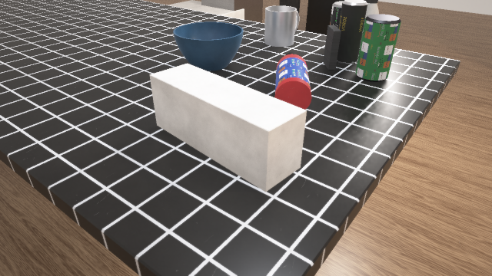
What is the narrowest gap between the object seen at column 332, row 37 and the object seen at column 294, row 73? 0.074 meters
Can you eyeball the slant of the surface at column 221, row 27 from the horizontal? 80°
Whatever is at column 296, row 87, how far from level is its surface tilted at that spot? 90°
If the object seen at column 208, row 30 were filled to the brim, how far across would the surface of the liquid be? 0.143 meters
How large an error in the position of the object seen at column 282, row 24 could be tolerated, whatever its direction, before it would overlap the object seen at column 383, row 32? 0.227 meters
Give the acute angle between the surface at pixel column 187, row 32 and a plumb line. 14°
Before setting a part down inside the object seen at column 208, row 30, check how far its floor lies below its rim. 0.075 meters
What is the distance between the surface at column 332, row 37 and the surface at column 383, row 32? 0.110 meters
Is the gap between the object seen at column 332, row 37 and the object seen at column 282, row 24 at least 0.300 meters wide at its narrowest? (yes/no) no
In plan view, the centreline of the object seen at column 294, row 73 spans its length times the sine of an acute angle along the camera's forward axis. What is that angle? 85°
